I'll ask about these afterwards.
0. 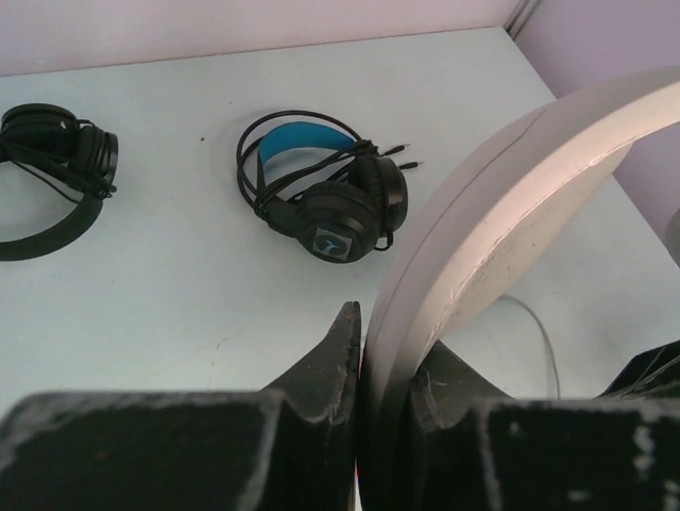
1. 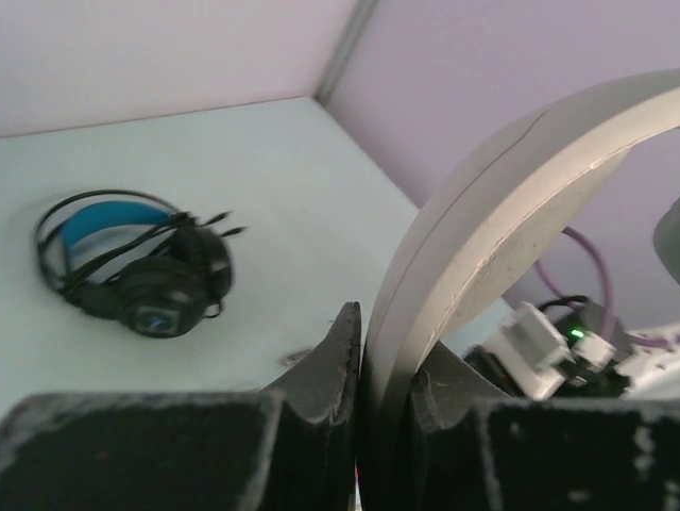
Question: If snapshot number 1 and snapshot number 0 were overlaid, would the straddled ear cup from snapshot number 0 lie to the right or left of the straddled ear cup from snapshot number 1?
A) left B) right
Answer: B

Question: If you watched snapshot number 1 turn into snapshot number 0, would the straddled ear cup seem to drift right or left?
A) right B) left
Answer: A

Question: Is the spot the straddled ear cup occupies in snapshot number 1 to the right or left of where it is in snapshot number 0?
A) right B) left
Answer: B

